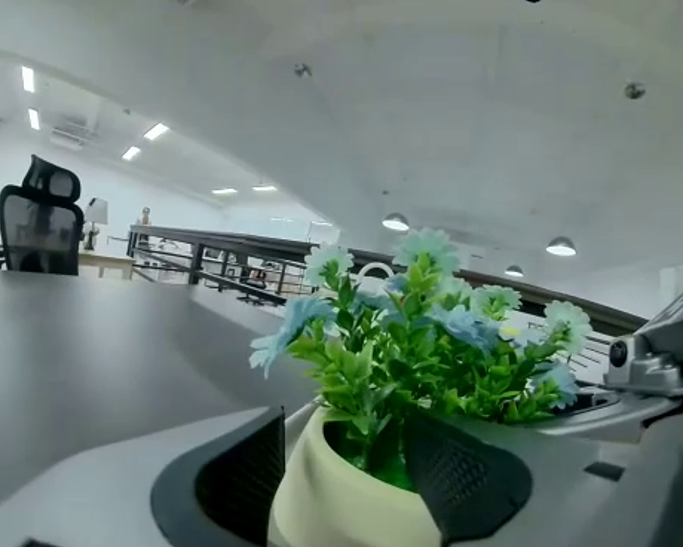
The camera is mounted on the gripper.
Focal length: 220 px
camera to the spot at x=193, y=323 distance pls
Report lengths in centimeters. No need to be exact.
About 48 centimeters.
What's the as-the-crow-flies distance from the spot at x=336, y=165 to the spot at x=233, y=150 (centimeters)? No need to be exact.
About 220 centimeters.
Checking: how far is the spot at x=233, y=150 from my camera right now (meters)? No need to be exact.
About 2.75 meters.
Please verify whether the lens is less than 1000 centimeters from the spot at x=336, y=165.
Yes.
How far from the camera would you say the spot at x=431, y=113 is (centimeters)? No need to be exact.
About 291 centimeters.
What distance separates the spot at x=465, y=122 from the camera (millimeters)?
About 2832 millimeters.
